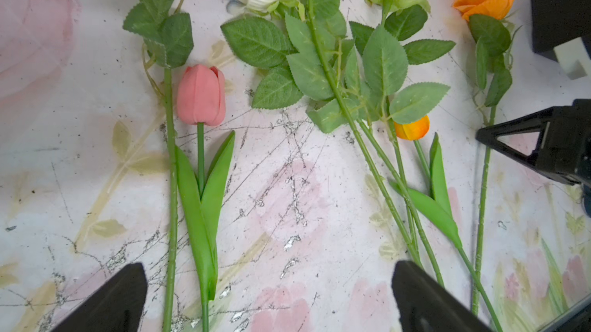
**Question:** Along the direction of approach, how far does the pink tulip at (202, 84) lie ahead of the tips in cm? Tell me briefly.
**Answer:** 12.1 cm ahead.

**Question:** I want to point straight at the pink tulip at (202, 84). In my camera view, up or down? Tell me briefly.
**Answer:** Up, in its own frame.

**Question:** How far are the pincers' tips from the thin green flower stem at (487, 158) in cm? Tell me briefly.
**Answer:** roughly 37.1 cm

